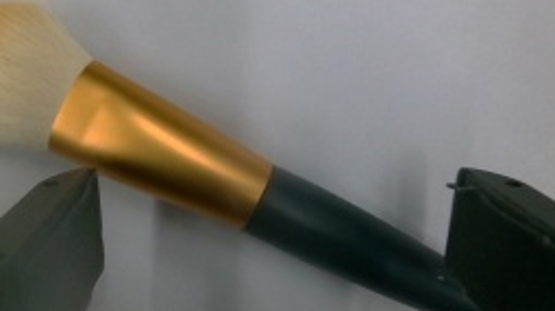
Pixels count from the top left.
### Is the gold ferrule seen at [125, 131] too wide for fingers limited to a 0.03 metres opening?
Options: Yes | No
No

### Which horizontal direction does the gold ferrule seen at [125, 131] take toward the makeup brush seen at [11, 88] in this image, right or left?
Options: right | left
left

